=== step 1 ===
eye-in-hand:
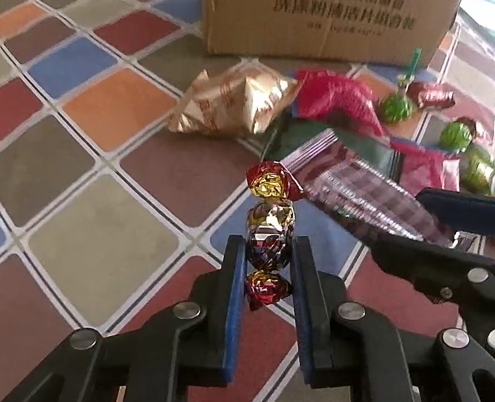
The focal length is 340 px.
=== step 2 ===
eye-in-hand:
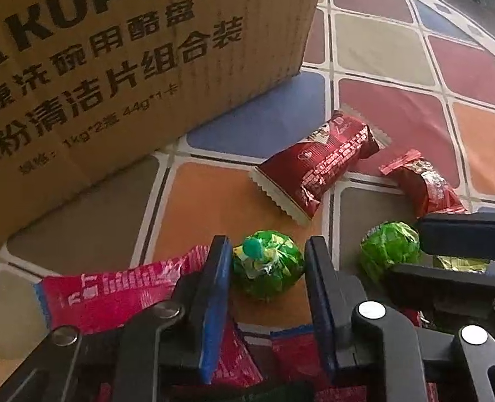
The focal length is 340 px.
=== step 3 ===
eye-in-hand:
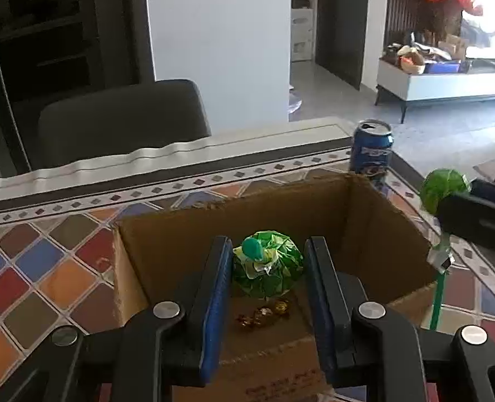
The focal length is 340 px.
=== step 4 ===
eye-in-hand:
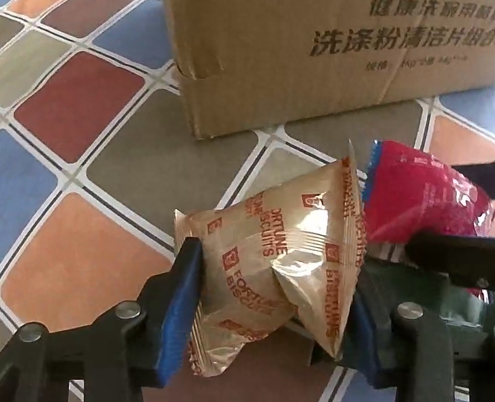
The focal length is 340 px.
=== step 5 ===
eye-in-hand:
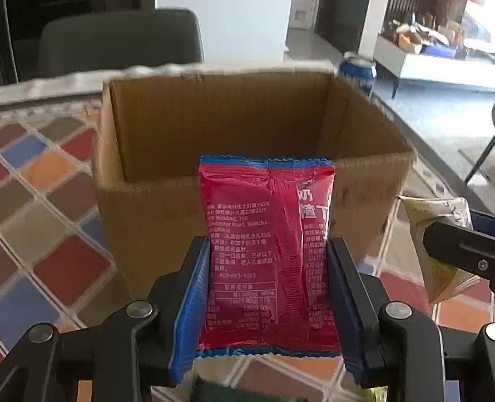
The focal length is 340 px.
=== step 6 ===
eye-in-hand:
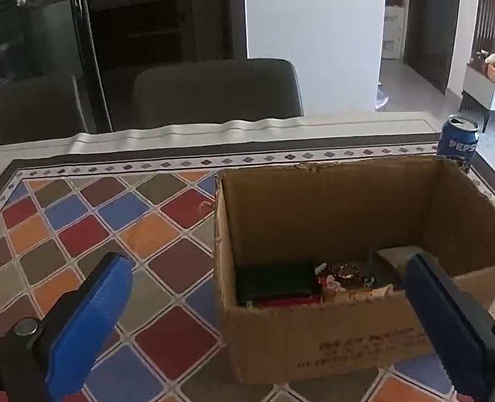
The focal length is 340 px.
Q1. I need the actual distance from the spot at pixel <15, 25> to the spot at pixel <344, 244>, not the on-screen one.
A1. The real-world distance between the spot at pixel <15, 25> and the spot at pixel <344, 244> is approximately 178.4 cm.

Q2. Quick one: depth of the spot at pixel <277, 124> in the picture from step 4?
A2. Looking through the camera, the spot at pixel <277, 124> in the picture from step 4 is about 16.5 cm away.

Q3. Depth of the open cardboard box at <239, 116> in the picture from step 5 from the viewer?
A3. The open cardboard box at <239, 116> in the picture from step 5 lies at roughly 33.3 cm from the camera.

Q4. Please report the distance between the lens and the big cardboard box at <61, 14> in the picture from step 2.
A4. The big cardboard box at <61, 14> in the picture from step 2 is at a depth of 7.3 cm.

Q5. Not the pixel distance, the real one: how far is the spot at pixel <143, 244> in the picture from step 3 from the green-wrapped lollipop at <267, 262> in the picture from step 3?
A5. The Euclidean distance from the spot at pixel <143, 244> in the picture from step 3 to the green-wrapped lollipop at <267, 262> in the picture from step 3 measures 20.7 cm.

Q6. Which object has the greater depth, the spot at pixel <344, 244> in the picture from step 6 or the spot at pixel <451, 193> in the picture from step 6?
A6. Between the spot at pixel <451, 193> in the picture from step 6 and the spot at pixel <344, 244> in the picture from step 6, the one that lies farther from the camera is the spot at pixel <344, 244> in the picture from step 6.

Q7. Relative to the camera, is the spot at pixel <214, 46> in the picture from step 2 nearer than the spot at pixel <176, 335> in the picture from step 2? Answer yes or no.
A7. no

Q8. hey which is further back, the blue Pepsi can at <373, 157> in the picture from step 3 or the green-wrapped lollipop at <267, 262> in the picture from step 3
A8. Of the blue Pepsi can at <373, 157> in the picture from step 3 and the green-wrapped lollipop at <267, 262> in the picture from step 3, the one with the larger depth is the blue Pepsi can.

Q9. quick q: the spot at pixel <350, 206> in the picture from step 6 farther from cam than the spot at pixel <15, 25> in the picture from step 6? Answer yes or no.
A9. no

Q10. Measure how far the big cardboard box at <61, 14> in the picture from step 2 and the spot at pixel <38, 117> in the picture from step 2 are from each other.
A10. The estimated distance from the spot at pixel <38, 117> in the picture from step 2 to the big cardboard box at <61, 14> in the picture from step 2 is 3.7 cm.

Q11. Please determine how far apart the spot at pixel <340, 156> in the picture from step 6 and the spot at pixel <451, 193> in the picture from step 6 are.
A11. The distance of the spot at pixel <340, 156> in the picture from step 6 from the spot at pixel <451, 193> in the picture from step 6 is about 29.2 cm.

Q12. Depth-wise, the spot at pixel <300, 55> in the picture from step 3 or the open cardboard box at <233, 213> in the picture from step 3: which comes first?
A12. Of the two, the spot at pixel <300, 55> in the picture from step 3 and the open cardboard box at <233, 213> in the picture from step 3, the one nearest the camera is the open cardboard box at <233, 213> in the picture from step 3.

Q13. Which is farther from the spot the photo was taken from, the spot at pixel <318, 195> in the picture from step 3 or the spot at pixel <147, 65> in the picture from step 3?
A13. Of the spot at pixel <318, 195> in the picture from step 3 and the spot at pixel <147, 65> in the picture from step 3, the camera is farther from the spot at pixel <147, 65> in the picture from step 3.

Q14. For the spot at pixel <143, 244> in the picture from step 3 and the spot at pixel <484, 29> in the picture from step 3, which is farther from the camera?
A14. Of the spot at pixel <143, 244> in the picture from step 3 and the spot at pixel <484, 29> in the picture from step 3, the one farther from the camera is the spot at pixel <484, 29> in the picture from step 3.

